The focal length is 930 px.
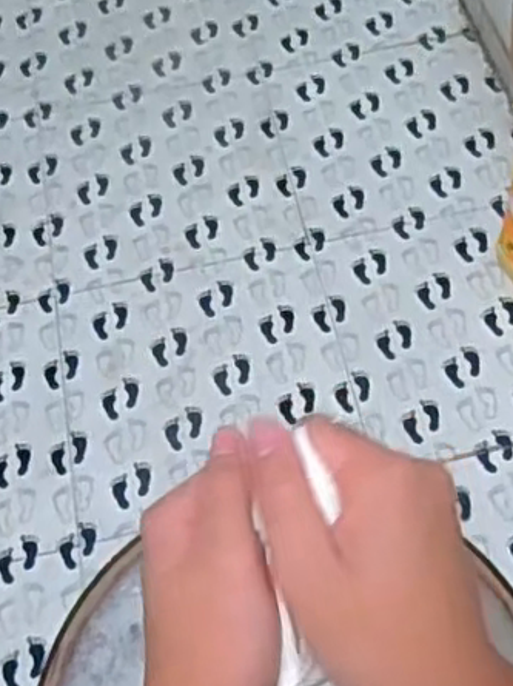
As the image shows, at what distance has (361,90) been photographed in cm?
121.8

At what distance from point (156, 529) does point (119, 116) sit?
94.3cm

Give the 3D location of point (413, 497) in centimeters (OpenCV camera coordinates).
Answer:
(5.8, 5.7, 34.7)

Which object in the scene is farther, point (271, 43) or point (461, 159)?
point (271, 43)

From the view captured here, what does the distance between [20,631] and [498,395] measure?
525 mm

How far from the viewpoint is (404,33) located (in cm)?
125.7

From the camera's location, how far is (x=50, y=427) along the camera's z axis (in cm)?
100.1

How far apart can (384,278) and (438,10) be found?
0.446 metres

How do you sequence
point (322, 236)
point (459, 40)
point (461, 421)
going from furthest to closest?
point (459, 40)
point (322, 236)
point (461, 421)

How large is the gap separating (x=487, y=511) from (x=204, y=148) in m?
0.573

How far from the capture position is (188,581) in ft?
1.144

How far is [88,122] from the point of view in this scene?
48.35 inches

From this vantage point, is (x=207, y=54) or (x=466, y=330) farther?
(x=207, y=54)

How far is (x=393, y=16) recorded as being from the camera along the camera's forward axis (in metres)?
1.292

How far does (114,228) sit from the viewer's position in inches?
44.42

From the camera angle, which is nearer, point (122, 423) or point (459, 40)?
point (122, 423)

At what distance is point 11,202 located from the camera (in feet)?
3.823

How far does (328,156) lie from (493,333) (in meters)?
0.318

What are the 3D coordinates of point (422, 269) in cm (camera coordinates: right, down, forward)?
(19.1, -8.5, 106.1)

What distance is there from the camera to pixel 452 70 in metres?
1.217

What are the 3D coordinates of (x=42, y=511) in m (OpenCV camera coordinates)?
(-0.214, 0.167, 0.948)

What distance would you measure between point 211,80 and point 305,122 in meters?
0.148

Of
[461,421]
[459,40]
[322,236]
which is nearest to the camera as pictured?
[461,421]
